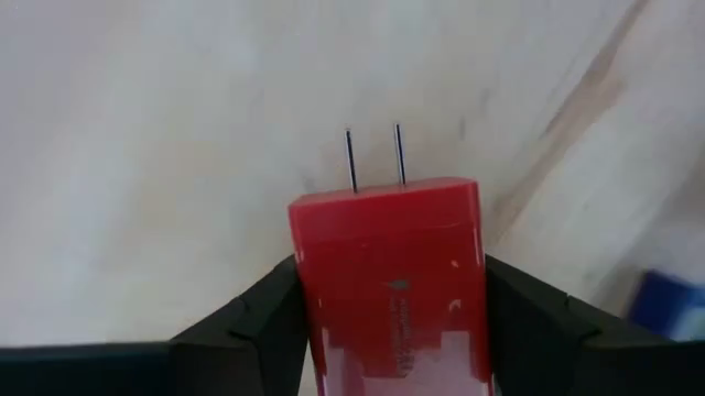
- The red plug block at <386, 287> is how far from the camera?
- roughly 8.1 centimeters
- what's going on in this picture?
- a black gripper is holding a red block with two thin metal pins over a pale, wood-grained surface, with a blurry blue object off to the right.
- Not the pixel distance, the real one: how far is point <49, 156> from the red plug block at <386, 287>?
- roughly 13.2 centimeters
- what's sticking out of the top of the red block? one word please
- pins
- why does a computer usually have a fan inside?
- it moves air through to keep the parts from overheating.
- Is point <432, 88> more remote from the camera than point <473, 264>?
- yes
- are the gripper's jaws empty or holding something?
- holding something
